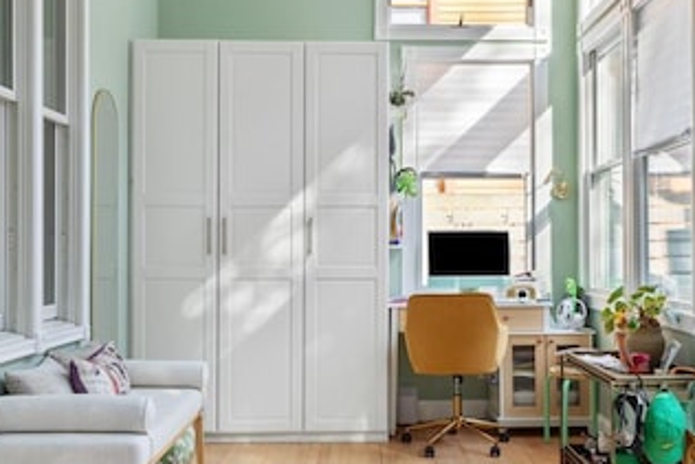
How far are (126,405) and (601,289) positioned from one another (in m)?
3.17

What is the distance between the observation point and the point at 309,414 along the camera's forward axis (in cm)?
478

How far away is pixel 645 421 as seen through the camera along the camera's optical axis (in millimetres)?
3217

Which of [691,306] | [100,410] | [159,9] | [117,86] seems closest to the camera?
[100,410]

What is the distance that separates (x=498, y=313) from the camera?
471cm

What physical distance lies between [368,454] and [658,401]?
1845mm

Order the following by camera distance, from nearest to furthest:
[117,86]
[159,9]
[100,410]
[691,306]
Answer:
[100,410] < [691,306] < [117,86] < [159,9]

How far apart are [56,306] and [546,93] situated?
3414mm

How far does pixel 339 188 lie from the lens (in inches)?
191

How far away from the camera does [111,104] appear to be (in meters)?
4.52

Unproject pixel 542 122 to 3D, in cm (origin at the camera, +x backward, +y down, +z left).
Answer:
(-544, -74, -132)

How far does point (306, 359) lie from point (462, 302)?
999 mm

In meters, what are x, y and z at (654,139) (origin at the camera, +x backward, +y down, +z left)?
(-4.13, -0.48, -1.59)

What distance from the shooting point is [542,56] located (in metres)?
5.47

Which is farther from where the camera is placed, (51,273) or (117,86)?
(117,86)

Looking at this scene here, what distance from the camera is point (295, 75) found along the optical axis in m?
4.86

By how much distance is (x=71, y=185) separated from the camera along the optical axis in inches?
157

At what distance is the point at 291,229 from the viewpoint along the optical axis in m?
4.82

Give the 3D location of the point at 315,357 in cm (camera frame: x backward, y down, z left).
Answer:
(-479, 75, 19)

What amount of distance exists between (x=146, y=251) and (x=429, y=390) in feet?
6.69

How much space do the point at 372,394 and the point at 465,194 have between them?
1.55m

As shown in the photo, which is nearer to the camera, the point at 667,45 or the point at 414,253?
the point at 667,45

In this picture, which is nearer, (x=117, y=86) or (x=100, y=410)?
(x=100, y=410)
